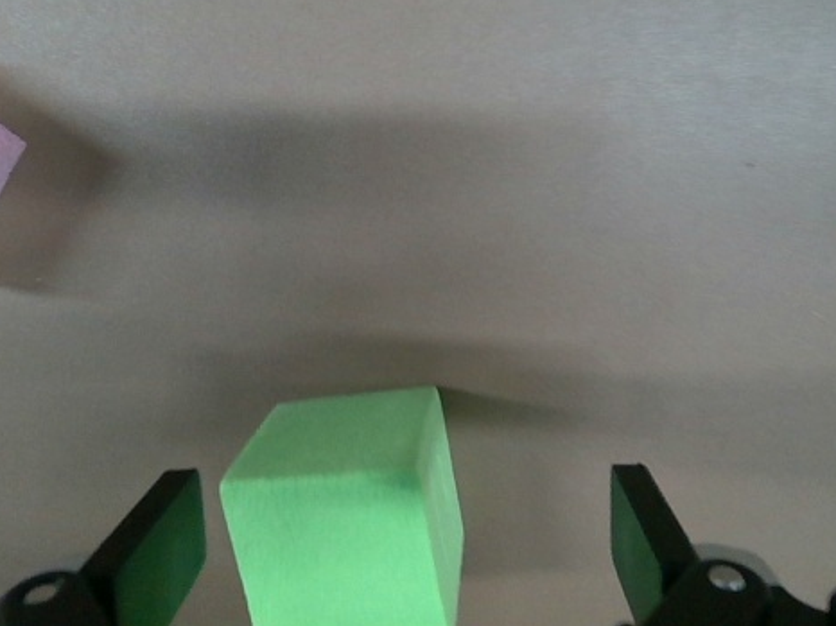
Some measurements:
> In the end effector frame, what up/down move lines me up with the green block located at (348, 517) (meters)?
down by 0.015 m
> Which way, and how far, should the hand shift sideways to be centered on the green block located at (348, 517) (meters)?
left by 0.016 m
> How far past the fingertips, in the pointing direction, is the green block located at (348, 517) (meters)?
0.007 m
